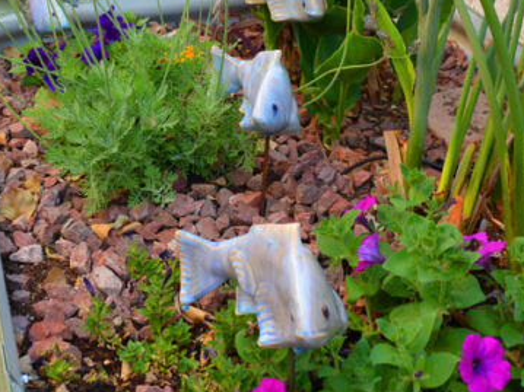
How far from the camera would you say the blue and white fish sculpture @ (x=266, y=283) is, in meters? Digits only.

1.48

